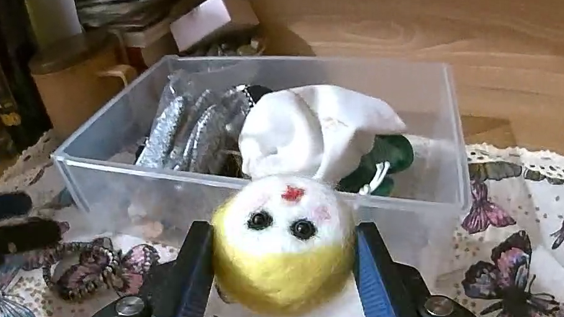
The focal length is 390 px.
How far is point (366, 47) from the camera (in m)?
0.409
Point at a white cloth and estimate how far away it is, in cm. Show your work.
Pixel: (317, 130)
Edges: (243, 128), (374, 138)
Size in pixels = √((374 - 243)² + (138 - 128)²) = 131 px
True size ≈ 8.4 cm
Depth = focal length × true size / size in pixels = 390 × 8.4 / 131 = 25.0 cm
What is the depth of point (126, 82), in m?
0.313
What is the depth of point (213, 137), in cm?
24.7
